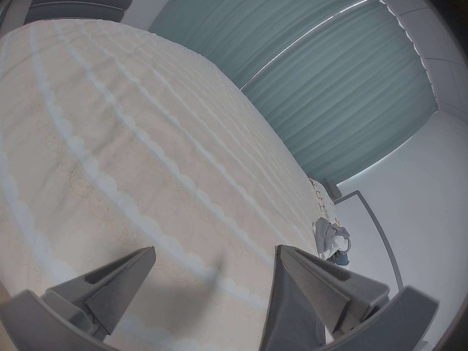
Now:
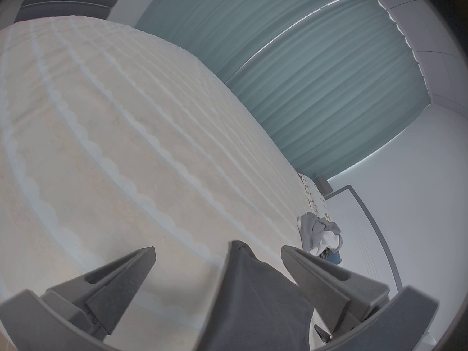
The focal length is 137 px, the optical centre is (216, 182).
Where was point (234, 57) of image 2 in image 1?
[249, 63]
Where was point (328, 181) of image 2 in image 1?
[338, 185]
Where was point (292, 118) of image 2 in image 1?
[305, 124]
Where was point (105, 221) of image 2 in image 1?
[213, 241]
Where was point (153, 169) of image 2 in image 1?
[228, 195]
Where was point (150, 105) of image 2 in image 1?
[208, 132]
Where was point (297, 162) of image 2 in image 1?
[308, 167]
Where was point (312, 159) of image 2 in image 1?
[322, 164]
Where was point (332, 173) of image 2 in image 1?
[341, 178]
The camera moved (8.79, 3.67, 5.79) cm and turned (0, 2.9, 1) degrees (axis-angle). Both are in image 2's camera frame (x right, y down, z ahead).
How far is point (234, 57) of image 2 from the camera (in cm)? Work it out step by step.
Same point in image 1: (249, 63)
Lens distortion: too large to triangulate
Depth by eye ≈ 111.5 cm
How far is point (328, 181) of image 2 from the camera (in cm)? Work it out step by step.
Same point in image 1: (338, 185)
Lens distortion: too large to triangulate
Depth by eye ≈ 147.7 cm
